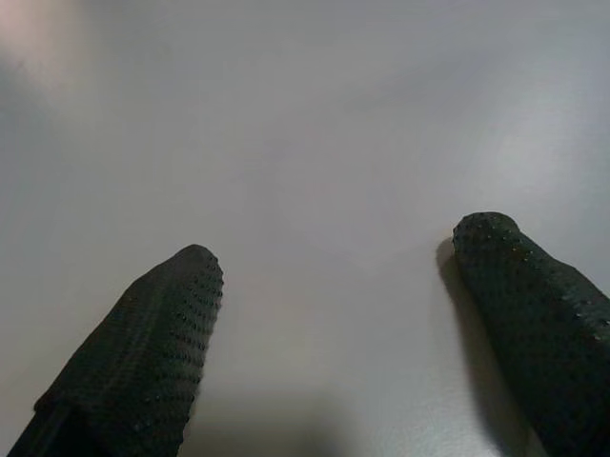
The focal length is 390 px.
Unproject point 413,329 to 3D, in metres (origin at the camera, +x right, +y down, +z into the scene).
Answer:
(0.025, 0.025, 0.092)

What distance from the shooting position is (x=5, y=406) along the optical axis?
0.299 feet

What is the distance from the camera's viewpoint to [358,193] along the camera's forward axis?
0.118m

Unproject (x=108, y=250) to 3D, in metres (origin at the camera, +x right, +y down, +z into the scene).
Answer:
(-0.061, 0.007, 0.117)

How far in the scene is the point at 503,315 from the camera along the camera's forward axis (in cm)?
7.6

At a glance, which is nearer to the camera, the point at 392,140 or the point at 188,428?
the point at 188,428

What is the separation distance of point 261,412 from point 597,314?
0.218 feet

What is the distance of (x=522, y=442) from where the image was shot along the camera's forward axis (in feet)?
0.247

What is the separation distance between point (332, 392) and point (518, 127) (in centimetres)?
10.4

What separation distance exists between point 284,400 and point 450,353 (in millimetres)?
39

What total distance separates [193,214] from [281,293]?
42 millimetres

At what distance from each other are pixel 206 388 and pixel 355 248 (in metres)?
0.052

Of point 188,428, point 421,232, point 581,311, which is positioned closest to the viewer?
point 581,311

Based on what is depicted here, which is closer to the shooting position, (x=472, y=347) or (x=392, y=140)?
(x=472, y=347)

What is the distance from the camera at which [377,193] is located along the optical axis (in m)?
0.117

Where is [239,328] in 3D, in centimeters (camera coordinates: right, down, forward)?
(-1.7, 2.5, 9.6)

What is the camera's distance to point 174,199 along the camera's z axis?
127 millimetres

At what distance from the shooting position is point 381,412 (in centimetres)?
8.2

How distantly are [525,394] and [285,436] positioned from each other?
48mm

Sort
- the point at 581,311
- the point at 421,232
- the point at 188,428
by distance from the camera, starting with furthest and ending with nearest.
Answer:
the point at 421,232
the point at 188,428
the point at 581,311

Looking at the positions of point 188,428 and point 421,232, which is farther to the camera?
point 421,232

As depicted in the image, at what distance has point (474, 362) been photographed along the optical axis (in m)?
0.086

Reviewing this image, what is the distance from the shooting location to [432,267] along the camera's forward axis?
10.2cm
